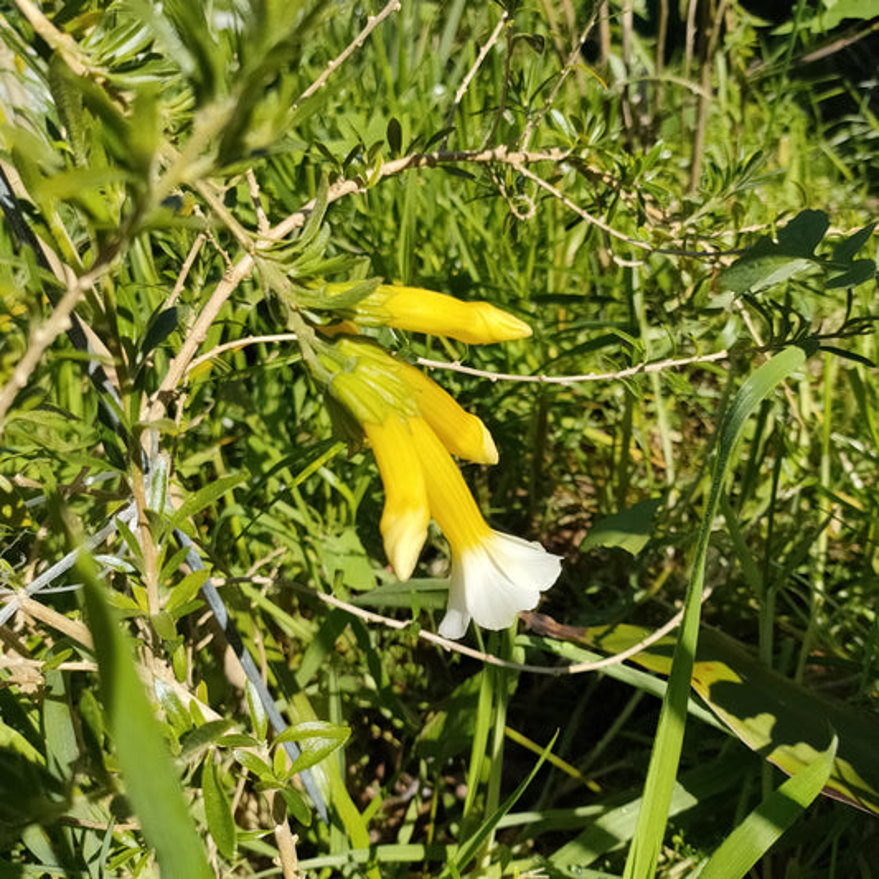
> What's your best estimate of how long the narrow leaf at [218, 810] is, in cm?
1.6
> So how far away from us is the green leaf at [769, 820] in this picture, in cm?
22.9
> Please report the distance between the lens and the cluster of yellow flowers at [429, 451]. Report lengths in cm.
20.1
> what is distance between the narrow leaf at [218, 810] and the green leaf at [769, 820]
Report lengths in cm.
9.4
> depth of the narrow leaf at [218, 810]
Report lengths in cm.
20.6
> What's the camera depth reading for the yellow flower tube at [479, 549], in cm?
21.5
